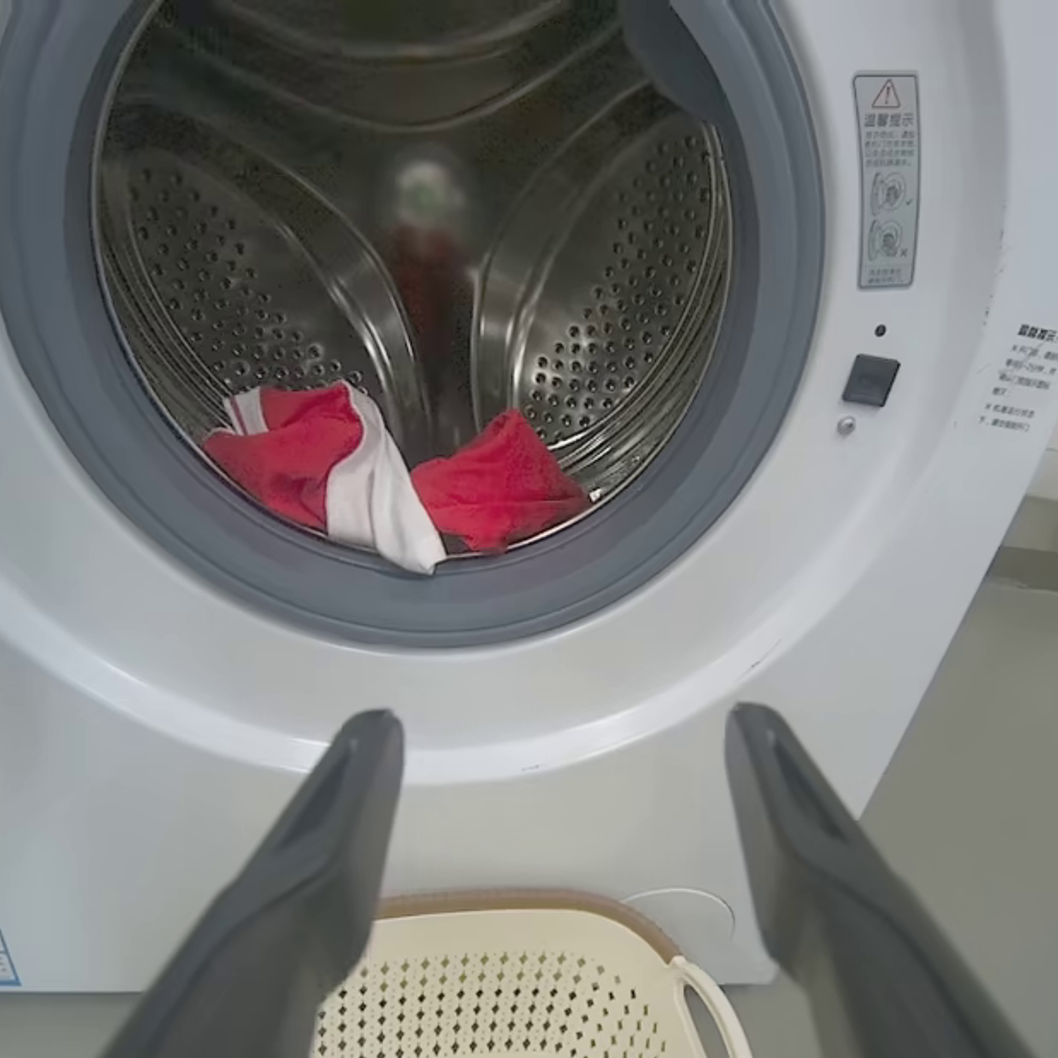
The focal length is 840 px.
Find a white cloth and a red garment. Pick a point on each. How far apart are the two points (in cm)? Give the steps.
White cloth: pixel (375, 510), depth ≈ 44.7 cm
Red garment: pixel (496, 493), depth ≈ 45.9 cm
Gap in the image plane ≈ 6.4 cm
Depth gap = 45.9 - 44.7 = 1.2 cm
Straight-line distance = √(gap in the image plane² + depth gap²) = √(6.4² + 1.2²) = 6.5 cm
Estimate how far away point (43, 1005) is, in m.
0.536
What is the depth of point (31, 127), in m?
0.280
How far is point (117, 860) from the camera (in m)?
0.459
